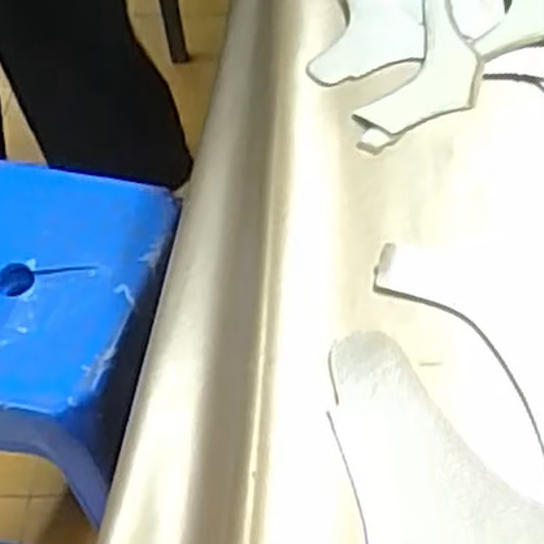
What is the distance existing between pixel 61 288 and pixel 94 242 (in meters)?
0.05

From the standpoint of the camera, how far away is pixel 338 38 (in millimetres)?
531

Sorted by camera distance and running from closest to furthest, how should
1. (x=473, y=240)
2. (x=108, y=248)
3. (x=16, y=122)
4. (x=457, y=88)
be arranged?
(x=473, y=240) < (x=457, y=88) < (x=108, y=248) < (x=16, y=122)

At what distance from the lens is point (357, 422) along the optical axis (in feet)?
0.66

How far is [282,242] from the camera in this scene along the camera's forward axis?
446mm

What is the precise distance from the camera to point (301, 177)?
1.564ft

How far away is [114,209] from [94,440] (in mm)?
220

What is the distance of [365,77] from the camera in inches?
20.18

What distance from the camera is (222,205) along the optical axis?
1.724 ft

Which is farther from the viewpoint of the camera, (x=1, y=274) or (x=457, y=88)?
(x=1, y=274)

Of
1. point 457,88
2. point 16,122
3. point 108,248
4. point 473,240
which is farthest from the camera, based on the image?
point 16,122

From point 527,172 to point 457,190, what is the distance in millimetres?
38

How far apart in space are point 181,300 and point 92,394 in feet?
0.76

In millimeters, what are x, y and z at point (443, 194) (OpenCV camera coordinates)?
(89, -40, 462)

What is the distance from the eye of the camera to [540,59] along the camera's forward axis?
504 mm

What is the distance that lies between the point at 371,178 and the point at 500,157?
6.9cm

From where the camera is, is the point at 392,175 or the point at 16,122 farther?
the point at 16,122

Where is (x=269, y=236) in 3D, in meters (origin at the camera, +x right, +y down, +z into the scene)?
(-0.001, -0.018, 0.456)

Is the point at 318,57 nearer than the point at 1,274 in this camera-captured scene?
Yes

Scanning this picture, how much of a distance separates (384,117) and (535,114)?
0.267 feet

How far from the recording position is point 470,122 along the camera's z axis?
0.49 metres

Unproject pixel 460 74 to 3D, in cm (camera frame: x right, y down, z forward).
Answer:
(10.6, -11.1, 50.4)

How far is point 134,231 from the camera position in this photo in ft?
2.63
